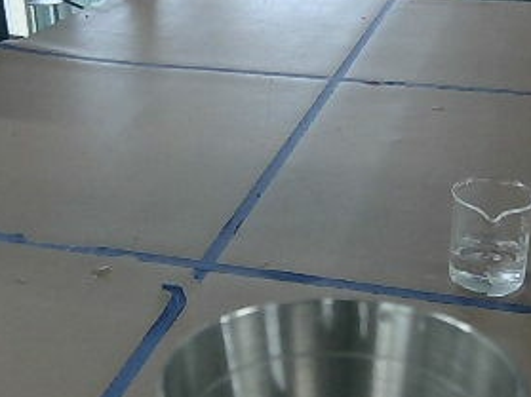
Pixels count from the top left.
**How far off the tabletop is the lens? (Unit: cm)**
28.5 cm

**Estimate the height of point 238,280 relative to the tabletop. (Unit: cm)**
0.0 cm

